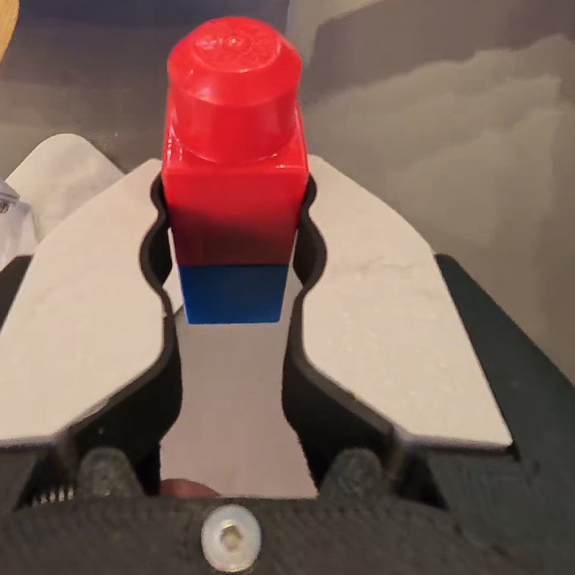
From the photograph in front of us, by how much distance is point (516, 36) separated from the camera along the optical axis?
318 millimetres

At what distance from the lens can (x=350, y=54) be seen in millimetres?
325

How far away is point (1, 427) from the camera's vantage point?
0.207 ft

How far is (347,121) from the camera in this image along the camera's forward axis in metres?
0.322

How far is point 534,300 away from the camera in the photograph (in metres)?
0.307
